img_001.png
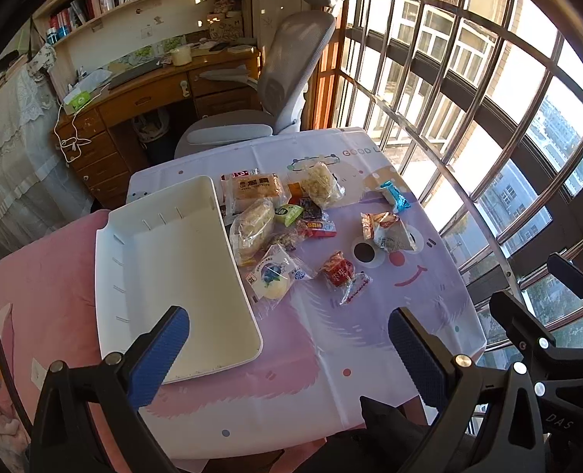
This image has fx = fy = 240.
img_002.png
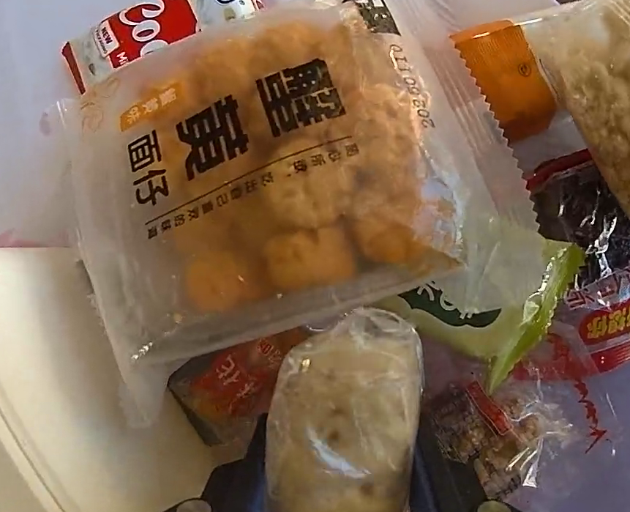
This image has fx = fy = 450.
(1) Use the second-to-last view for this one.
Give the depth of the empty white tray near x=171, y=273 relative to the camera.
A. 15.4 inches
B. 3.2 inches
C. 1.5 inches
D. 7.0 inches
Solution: A. 15.4 inches
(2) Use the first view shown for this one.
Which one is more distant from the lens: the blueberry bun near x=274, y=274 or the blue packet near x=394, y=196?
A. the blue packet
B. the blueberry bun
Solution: A. the blue packet
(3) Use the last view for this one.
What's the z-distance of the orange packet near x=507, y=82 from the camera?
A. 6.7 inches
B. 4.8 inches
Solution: B. 4.8 inches
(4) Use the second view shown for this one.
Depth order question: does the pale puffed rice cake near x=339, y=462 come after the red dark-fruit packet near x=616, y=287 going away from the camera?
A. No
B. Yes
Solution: A. No
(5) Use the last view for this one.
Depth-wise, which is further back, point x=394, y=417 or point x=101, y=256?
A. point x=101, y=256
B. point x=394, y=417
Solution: A. point x=101, y=256
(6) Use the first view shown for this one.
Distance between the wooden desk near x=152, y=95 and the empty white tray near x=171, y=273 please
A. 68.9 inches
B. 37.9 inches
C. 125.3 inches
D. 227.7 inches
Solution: B. 37.9 inches
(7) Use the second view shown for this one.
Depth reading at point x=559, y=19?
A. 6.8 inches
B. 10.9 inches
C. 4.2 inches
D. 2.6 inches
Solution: C. 4.2 inches
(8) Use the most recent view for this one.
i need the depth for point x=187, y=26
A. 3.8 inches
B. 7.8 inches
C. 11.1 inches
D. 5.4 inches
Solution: D. 5.4 inches
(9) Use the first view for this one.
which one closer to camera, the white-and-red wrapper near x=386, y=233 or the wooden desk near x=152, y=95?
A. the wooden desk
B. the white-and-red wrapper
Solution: B. the white-and-red wrapper
